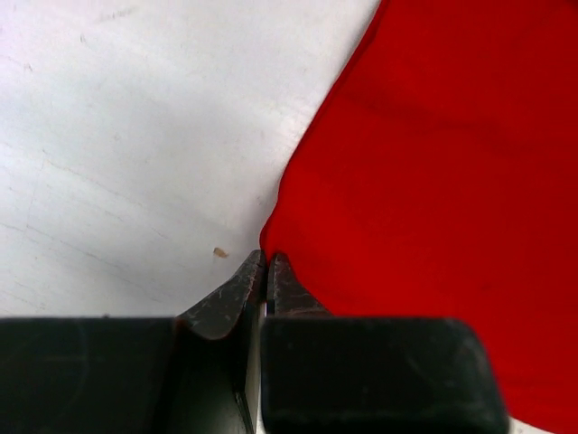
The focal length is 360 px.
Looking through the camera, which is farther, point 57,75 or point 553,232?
point 553,232

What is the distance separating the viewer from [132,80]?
150 mm

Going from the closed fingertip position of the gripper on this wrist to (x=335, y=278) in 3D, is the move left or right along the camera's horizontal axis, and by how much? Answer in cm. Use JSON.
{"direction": "right", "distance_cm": 3.0}

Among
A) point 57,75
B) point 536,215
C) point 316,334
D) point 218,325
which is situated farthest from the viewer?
point 536,215

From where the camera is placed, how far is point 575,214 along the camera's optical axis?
0.558 ft

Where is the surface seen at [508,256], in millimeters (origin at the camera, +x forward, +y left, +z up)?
(173, -111, -18)

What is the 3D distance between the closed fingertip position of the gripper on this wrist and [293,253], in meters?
0.017

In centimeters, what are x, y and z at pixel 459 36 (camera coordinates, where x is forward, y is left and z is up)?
(15.4, -7.8, 8.1)

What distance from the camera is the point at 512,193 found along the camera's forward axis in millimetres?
168

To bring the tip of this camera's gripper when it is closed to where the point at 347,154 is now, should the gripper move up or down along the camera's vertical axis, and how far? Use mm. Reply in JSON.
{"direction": "up", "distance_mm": 47}

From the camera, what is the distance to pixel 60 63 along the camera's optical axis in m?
0.147

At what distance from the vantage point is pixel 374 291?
0.170 m

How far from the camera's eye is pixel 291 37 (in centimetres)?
15.0

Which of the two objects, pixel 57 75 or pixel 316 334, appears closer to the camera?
pixel 316 334

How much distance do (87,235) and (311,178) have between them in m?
0.105

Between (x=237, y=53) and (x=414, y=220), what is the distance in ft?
0.357

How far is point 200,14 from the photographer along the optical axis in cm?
14.7

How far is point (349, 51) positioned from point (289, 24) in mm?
28

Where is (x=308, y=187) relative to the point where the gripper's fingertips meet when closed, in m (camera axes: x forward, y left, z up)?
(0.010, -0.017, 0.031)

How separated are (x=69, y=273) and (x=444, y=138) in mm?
183

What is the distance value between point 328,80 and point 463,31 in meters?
0.064

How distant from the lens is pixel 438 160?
0.163m

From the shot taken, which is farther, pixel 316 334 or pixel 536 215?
pixel 536 215

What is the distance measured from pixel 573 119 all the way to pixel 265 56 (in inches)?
5.70

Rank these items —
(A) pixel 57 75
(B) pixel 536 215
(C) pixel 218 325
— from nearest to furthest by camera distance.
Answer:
(C) pixel 218 325, (A) pixel 57 75, (B) pixel 536 215

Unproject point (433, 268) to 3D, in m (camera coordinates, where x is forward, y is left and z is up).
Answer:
(0.171, -0.073, -0.023)

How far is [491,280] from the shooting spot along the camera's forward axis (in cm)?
17.4
